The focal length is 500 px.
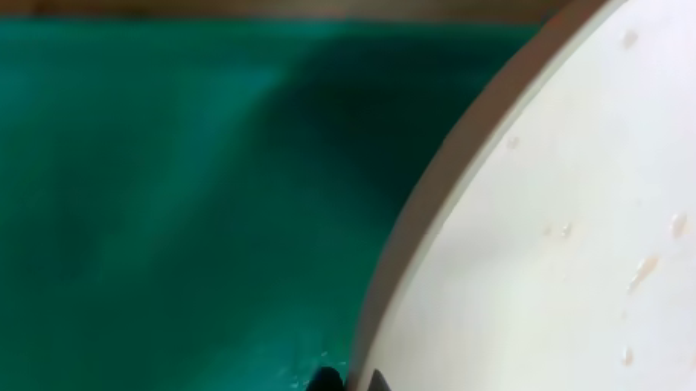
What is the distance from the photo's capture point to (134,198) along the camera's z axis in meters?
0.20

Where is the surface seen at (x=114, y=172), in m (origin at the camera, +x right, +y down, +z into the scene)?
(-0.091, -0.009, 0.194)

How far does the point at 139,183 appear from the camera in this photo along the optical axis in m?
0.20

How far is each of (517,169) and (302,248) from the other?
0.13 metres

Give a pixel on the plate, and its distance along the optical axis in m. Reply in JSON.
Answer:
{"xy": [622, 232], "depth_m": 0.124}

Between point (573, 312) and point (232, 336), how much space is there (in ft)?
0.47

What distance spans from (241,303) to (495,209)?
139mm

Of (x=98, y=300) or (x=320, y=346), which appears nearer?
(x=98, y=300)

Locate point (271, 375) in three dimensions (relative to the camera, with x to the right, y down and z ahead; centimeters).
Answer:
(-3.5, 8.2, 22.1)

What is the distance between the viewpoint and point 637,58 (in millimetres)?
110

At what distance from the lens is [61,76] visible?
7.26 inches

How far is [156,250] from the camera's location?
20.2cm

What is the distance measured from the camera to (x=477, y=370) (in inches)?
4.76

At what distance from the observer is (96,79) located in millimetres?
187

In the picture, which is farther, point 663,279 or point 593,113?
point 663,279

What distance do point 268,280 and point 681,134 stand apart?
15.8cm

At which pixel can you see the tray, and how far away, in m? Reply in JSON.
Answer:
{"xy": [87, 232], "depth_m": 0.195}

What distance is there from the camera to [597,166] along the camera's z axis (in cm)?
11.4

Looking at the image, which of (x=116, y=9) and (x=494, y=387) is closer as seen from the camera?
(x=494, y=387)
